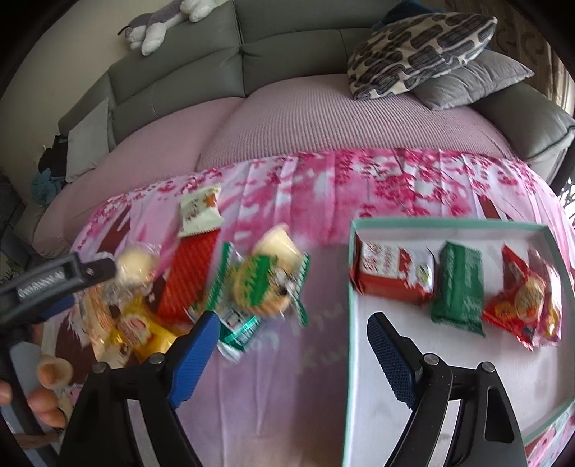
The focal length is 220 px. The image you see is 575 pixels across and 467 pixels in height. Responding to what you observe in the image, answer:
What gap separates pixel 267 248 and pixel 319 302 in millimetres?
64

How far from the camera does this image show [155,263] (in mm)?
203

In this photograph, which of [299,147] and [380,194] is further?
[299,147]

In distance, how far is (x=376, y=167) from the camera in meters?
0.269

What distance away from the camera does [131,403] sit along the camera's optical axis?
15.1 cm

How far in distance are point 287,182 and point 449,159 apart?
0.256 metres

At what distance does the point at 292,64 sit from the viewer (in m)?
0.588

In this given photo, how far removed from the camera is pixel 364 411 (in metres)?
0.128

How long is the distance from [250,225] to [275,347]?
13.9cm

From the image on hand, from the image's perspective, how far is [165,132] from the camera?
0.564 metres

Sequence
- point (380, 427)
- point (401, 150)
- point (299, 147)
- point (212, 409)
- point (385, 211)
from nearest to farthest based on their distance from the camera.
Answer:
point (380, 427)
point (212, 409)
point (385, 211)
point (401, 150)
point (299, 147)

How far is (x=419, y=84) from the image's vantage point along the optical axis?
0.315 metres

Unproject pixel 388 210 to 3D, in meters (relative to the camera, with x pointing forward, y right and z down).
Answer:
(0.224, 0.107, -0.047)

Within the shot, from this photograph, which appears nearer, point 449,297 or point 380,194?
point 449,297

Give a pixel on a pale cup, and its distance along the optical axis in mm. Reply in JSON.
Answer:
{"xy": [276, 242], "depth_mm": 189}

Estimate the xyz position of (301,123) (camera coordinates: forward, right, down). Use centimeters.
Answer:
(36.4, 1.8, -24.3)

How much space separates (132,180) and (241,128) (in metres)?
0.312

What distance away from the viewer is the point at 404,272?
15.8cm

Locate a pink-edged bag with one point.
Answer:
(550, 298)
